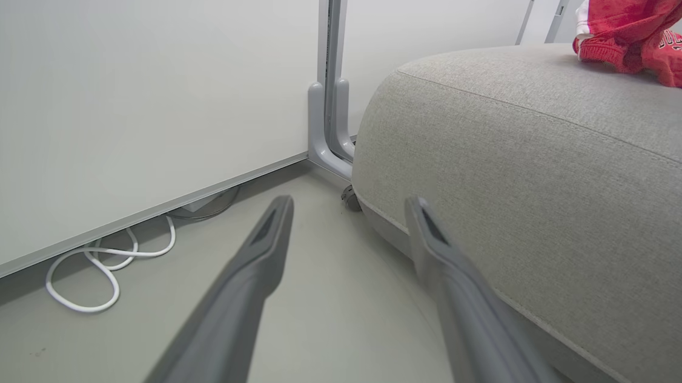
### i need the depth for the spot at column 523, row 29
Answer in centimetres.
The depth is 124.7 centimetres.

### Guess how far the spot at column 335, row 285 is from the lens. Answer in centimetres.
It's 51.0 centimetres away.

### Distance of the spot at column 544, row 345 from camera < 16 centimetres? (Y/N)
N.

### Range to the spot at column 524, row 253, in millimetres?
I'd estimate 313 millimetres.

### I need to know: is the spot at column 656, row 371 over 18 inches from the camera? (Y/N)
N.

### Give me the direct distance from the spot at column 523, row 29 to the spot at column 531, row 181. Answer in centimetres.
Roughly 135.6 centimetres in a straight line.

